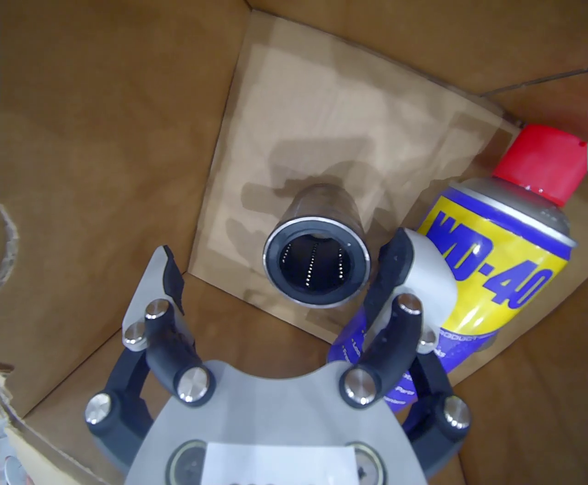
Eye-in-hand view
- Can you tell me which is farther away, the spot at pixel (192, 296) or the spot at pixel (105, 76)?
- The spot at pixel (192, 296).
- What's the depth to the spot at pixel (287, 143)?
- 0.147 m.
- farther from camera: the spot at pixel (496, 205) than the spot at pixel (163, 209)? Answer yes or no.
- No.
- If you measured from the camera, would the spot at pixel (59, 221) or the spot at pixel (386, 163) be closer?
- The spot at pixel (59, 221).
